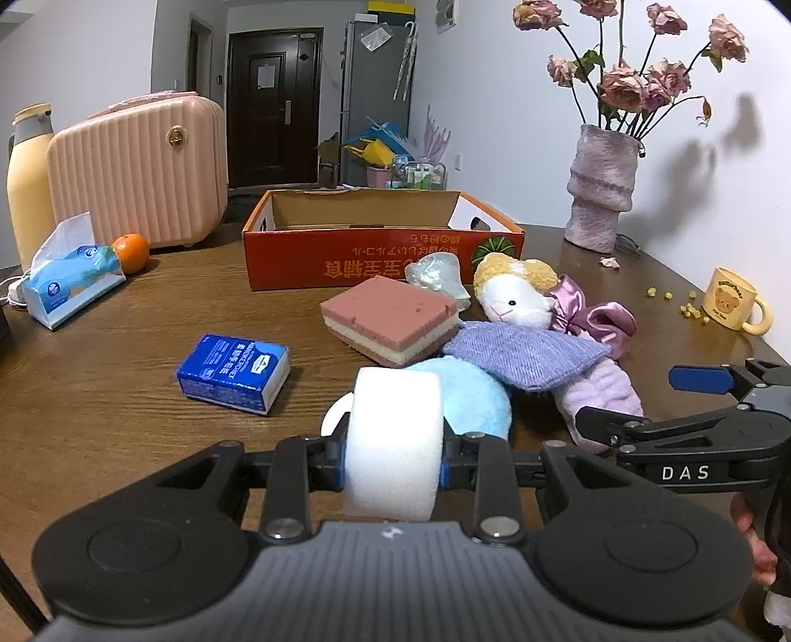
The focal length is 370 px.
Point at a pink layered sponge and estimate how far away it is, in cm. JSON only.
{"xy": [390, 321], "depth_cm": 28.6}
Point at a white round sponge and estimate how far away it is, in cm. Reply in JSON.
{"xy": [392, 444], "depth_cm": 10.6}
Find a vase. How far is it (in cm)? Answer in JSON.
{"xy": [600, 187], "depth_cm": 56.1}
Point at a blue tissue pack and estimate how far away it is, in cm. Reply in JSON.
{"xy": [232, 372], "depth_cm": 24.2}
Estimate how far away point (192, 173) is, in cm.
43.9
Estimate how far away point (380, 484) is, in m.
0.104
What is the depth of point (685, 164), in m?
0.541
